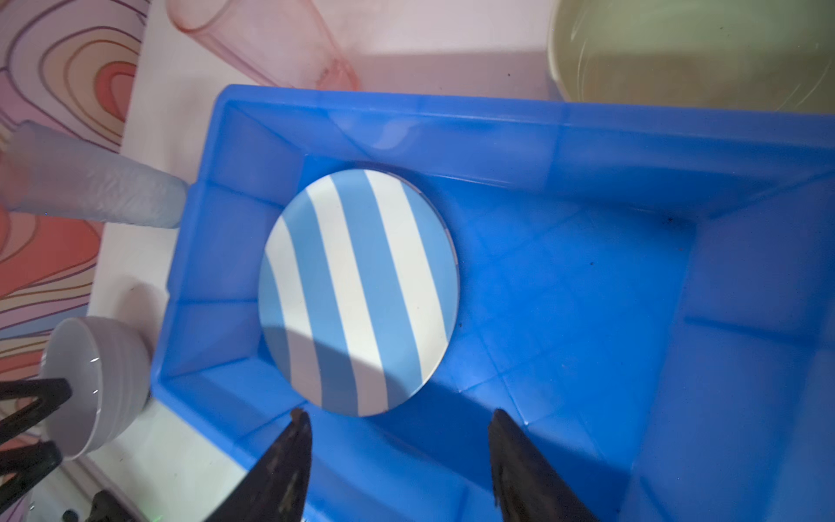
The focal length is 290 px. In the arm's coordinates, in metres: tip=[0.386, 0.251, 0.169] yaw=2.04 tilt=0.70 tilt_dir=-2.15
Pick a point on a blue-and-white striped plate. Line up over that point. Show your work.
Blue-and-white striped plate: pixel (358, 287)
Spot straight below the gripper: (472, 350)
Gap right in the picture: about -0.093 m
Gap up in the picture: about 0.048 m
Picture right, in the arm's axes = (cos(yaw), sin(yaw)) = (cos(2.04), sin(2.04)) = (-0.452, 0.892)
Picture up, in the arm's axes = (-sin(yaw), cos(yaw)) = (-0.892, -0.452)
Move = gap right * picture right + gap up * picture up = -0.093 * (-0.452, 0.892) + 0.048 * (-0.892, -0.452) = (-0.001, -0.105) m
New position = tip + move = (0.386, 0.251) + (-0.001, -0.105) = (0.385, 0.146) m
Length of the move = sqrt((-0.001)^2 + (-0.105)^2) = 0.105 m
Lined up before moving (within 0.02 m)? 0.105 >= 0.02, so no
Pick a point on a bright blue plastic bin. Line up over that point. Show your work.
Bright blue plastic bin: pixel (642, 227)
Spot straight below the gripper: (472, 350)
Gap right in the picture: about 0.116 m
Gap up in the picture: about 0.083 m
Picture right, in the arm's axes = (cos(yaw), sin(yaw)) = (cos(2.04), sin(2.04)) = (-0.452, 0.892)
Picture up, in the arm's axes = (-sin(yaw), cos(yaw)) = (-0.892, -0.452)
Move = gap right * picture right + gap up * picture up = 0.116 * (-0.452, 0.892) + 0.083 * (-0.892, -0.452) = (-0.126, 0.066) m
New position = tip + move = (0.386, 0.251) + (-0.126, 0.066) = (0.260, 0.317) m
Length of the move = sqrt((-0.126)^2 + 0.066^2) = 0.142 m
Lined up before moving (within 0.02 m)? 0.142 >= 0.02, so no
